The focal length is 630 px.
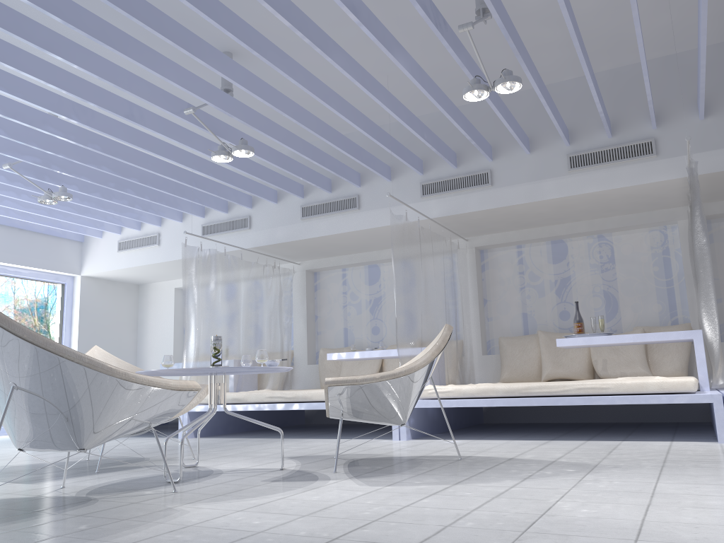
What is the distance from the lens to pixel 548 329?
6.59 meters

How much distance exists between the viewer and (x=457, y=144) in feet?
19.9

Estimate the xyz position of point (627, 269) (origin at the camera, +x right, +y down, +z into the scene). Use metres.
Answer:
(2.67, -0.02, 6.31)

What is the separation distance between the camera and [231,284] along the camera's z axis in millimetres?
6687

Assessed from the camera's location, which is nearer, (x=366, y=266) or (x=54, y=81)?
(x=54, y=81)

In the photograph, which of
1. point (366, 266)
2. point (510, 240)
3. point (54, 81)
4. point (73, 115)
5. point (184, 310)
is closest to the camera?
point (54, 81)

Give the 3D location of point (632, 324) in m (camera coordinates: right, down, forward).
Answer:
(2.68, 0.52, 6.22)

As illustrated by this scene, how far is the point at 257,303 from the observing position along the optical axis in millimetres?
7050

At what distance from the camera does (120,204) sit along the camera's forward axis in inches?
268

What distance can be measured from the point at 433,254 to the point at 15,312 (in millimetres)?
6824

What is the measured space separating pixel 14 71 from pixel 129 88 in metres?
1.61

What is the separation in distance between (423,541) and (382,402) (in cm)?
151

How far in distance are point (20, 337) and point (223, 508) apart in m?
0.98

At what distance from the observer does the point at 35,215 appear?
24.4 ft

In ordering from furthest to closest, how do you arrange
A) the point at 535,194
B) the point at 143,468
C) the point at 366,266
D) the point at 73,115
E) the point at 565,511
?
the point at 366,266 → the point at 535,194 → the point at 73,115 → the point at 143,468 → the point at 565,511

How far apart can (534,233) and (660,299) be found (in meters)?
1.37

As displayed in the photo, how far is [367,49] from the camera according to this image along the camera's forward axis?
5.04 meters

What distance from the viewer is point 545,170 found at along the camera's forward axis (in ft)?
18.5

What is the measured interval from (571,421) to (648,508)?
435 cm

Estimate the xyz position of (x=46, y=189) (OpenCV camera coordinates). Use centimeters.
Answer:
(-323, -84, 641)

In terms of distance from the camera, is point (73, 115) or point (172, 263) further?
point (172, 263)

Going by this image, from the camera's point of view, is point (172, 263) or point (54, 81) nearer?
point (54, 81)

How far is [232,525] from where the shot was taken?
1.99 meters
